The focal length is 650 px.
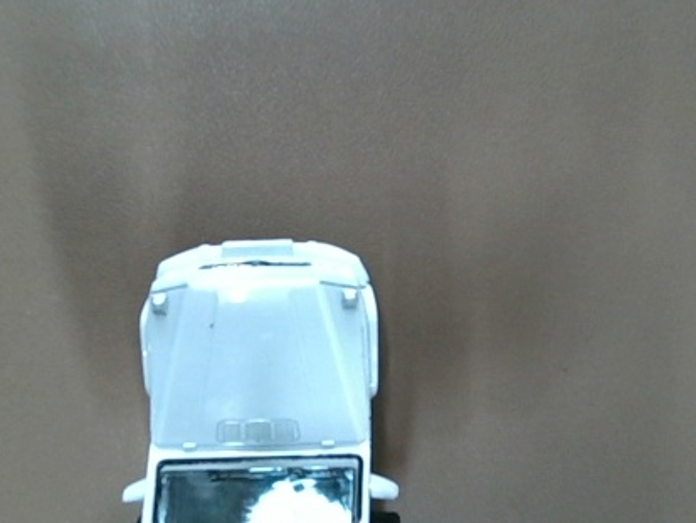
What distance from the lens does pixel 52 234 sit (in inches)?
6.09

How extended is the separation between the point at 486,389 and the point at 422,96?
7.4cm

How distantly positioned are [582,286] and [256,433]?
88 millimetres

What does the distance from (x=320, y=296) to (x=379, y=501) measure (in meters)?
0.07

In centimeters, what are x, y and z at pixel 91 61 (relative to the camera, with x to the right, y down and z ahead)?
(-5.9, -4.6, 14.9)

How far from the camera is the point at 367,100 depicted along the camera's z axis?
0.15m

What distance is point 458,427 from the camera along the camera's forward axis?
0.552 ft

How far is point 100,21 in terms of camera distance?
0.15m

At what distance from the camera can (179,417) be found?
13.1 centimetres

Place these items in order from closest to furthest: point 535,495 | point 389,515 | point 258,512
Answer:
1. point 258,512
2. point 389,515
3. point 535,495

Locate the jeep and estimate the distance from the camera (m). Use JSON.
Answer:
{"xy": [261, 380], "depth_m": 0.131}

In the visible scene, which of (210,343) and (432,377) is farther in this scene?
(432,377)

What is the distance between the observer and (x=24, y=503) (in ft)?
0.54

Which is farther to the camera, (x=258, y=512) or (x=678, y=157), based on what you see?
(x=678, y=157)

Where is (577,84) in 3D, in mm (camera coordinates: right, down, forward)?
(53, -41, 157)

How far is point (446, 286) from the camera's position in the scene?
0.532 ft

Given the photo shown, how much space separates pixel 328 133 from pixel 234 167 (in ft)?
0.08

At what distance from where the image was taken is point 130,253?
15.6 centimetres
